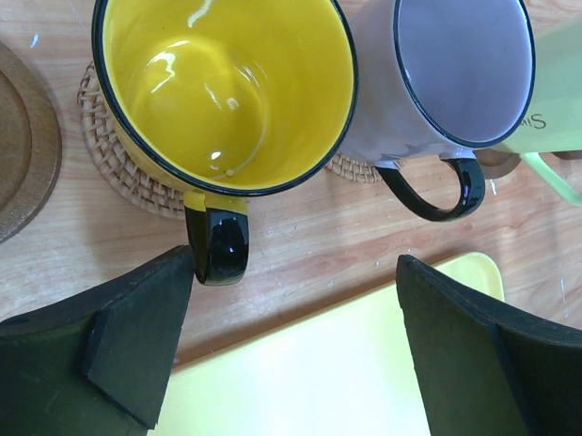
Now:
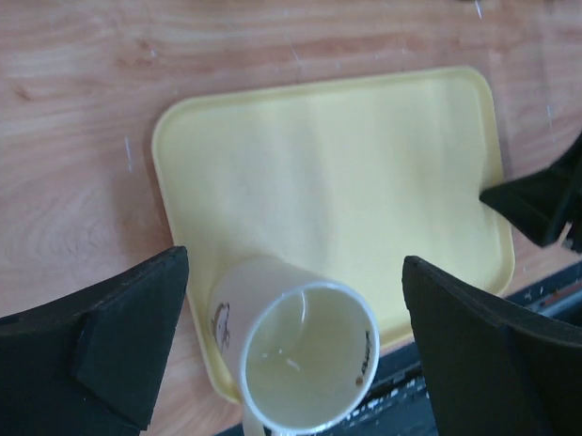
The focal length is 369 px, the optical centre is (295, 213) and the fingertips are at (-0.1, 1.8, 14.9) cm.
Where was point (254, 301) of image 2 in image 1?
out of view
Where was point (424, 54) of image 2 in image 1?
[431, 247]
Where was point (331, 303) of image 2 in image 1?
out of view
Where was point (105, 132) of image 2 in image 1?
out of view
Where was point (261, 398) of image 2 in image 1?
out of view
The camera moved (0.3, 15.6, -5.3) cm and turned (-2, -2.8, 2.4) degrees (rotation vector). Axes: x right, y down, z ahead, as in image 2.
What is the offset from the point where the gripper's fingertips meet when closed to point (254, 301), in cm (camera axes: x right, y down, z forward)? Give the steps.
Match in image 1: out of view, so can't triangulate
Estimated depth ~ 19.2 cm
Right of the camera = (x - centre x) * depth / focal length = (254 - 295) * 19.2 / 369 = -2.1 cm
Down from the camera = (y - centre y) * depth / focal length = (301 - 213) * 19.2 / 369 = 4.6 cm
Offset = (right, down, depth) - fingertips = (-2.1, 4.6, 19.2) - (-0.1, 1.8, 14.9) = (-2.0, 2.8, 4.3) cm
Between the fingers? no
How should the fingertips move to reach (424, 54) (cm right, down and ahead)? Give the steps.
Match in image 1: (431, 247)
Lens distortion: small
Without the rotation = (431, 247) rotated by (2, 2.8, -2.4) degrees = (453, 228)
Disparity in y = 228 - 54 = 174 px
Pixels from centre = 228 - 213 = 15 px
Depth = (focal length * move down - pixels from centre * move ahead) / disparity = (369 * 15.6 - 15 * (-5.3)) / 174 = (5756.4 - (-79.5)) / 174 = 5835.9 / 174 = 33.5 cm
Right of the camera ~ 11.9 cm
Down from the camera ~ -14.8 cm
Offset = (right, down, depth) - fingertips = (11.9, -14.8, 33.5) - (-0.1, 1.8, 14.9) = (12.0, -16.6, 18.6) cm
Between the fingers? no
